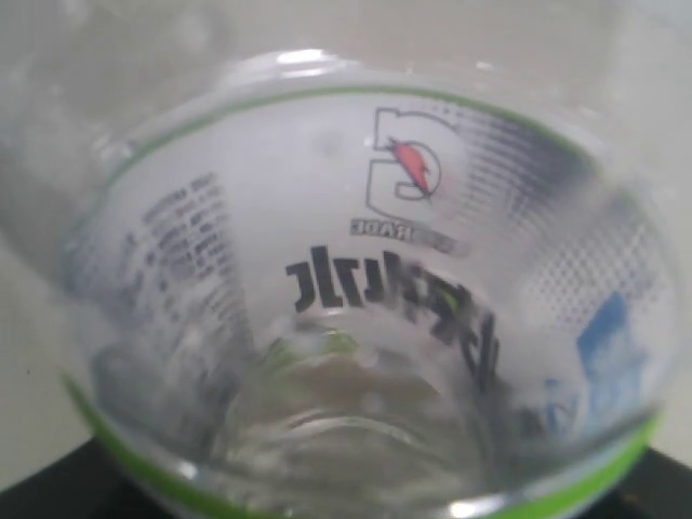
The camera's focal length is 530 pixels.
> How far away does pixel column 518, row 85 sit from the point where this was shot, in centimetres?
It's 42.7 cm away.
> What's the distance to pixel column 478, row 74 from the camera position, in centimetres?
It's 43.3 cm away.
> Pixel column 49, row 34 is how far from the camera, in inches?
The camera is 14.5 in from pixel column 49, row 34.
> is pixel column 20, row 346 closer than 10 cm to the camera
No.
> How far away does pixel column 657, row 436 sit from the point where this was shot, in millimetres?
Pixel column 657, row 436 sits about 239 mm away.
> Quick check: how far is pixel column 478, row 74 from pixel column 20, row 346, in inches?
The distance is about 14.4 in.
